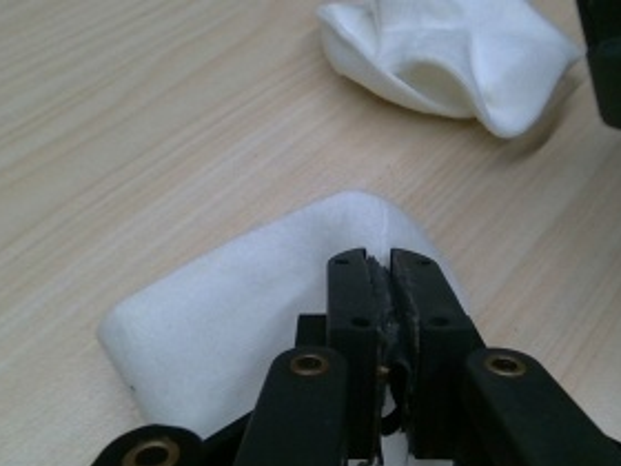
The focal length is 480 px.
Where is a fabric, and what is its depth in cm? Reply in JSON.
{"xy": [460, 58], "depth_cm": 16.5}
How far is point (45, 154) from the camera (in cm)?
16.9
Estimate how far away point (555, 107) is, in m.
0.194
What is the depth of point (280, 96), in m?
0.190
